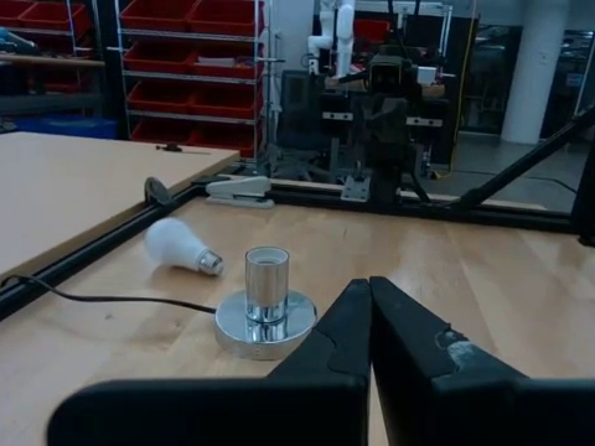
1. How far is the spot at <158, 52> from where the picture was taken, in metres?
I'd say 3.957 metres.
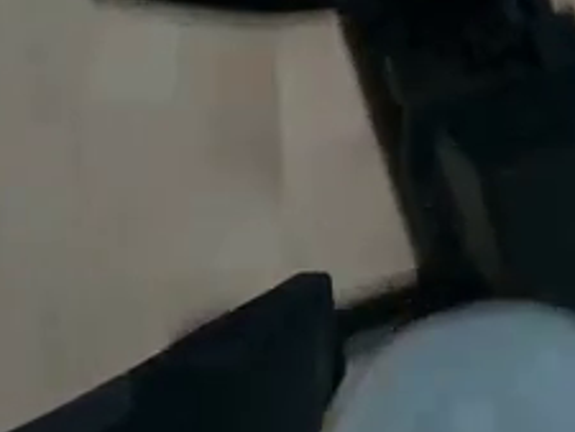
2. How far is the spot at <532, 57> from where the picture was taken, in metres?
I'd say 0.186 metres.
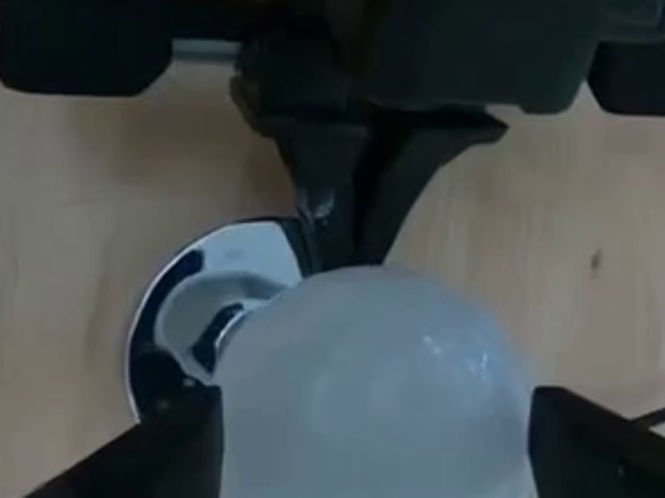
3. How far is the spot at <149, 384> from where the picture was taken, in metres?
I'd say 0.240 metres.
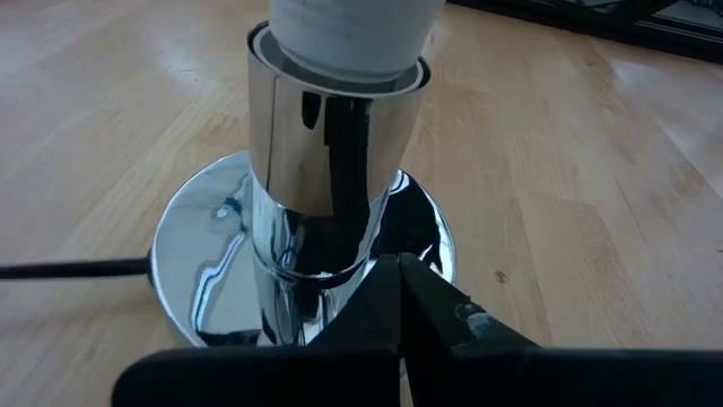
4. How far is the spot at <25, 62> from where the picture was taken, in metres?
I'd say 0.193 metres.
